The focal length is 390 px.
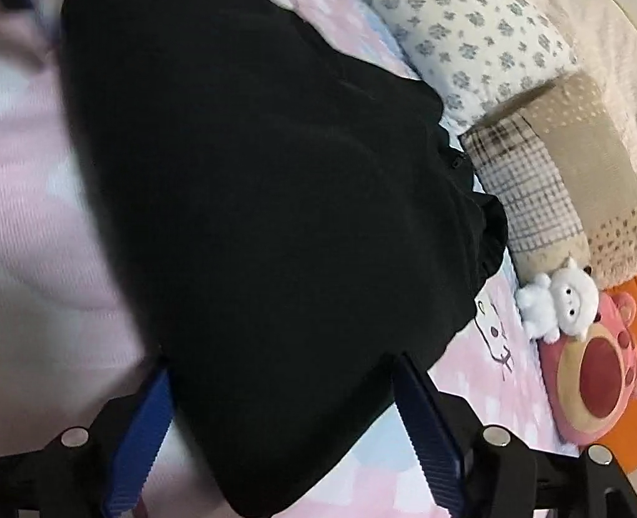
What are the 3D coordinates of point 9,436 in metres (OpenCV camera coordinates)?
(-0.071, 0.042, 0.059)

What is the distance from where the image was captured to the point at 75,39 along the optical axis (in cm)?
10.6

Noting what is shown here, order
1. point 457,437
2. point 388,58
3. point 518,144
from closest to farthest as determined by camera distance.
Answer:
point 457,437 < point 388,58 < point 518,144

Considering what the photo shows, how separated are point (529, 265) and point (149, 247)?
73.3cm

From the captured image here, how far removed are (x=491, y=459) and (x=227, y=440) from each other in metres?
0.069

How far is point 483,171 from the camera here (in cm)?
69.4

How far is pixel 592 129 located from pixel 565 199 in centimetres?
16.3

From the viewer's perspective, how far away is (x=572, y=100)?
0.596 meters

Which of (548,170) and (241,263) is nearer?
(241,263)

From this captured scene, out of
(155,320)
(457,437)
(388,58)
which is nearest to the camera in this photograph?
(457,437)

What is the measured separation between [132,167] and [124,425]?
78mm

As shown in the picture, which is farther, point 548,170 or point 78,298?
point 548,170

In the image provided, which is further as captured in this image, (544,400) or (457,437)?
(544,400)

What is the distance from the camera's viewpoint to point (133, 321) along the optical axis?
0.310ft

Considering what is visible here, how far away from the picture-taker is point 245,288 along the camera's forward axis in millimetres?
112

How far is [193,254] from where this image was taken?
0.107 meters

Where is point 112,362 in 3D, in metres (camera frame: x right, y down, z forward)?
(-0.055, 0.028, 0.088)

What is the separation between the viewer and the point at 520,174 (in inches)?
25.18

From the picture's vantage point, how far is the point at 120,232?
0.336ft

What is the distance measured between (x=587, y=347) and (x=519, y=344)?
250 mm

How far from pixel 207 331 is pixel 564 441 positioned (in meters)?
0.938

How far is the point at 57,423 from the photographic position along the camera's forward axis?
7.0 cm

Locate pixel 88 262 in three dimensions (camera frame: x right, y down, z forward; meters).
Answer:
(-0.064, 0.001, 0.092)
